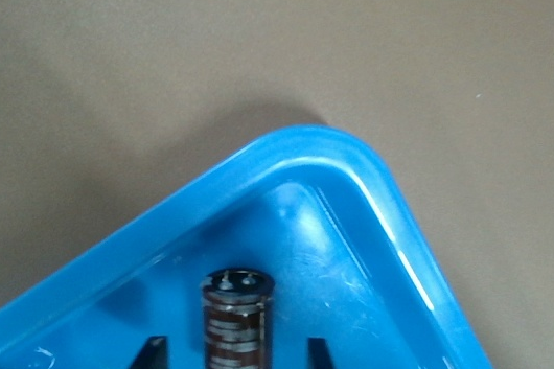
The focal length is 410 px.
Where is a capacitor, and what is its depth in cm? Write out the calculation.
Pixel: (237, 328)
Endpoints: (204, 333), (271, 333)
Size in pixels = 271 − 204 = 67 px
Physical size ≈ 2.5 cm
Depth = focal length × physical size / size in pixels = 410 × 2.5 / 67 = 15.3 cm
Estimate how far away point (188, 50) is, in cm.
15.3
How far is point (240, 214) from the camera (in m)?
0.169
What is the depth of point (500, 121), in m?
0.177
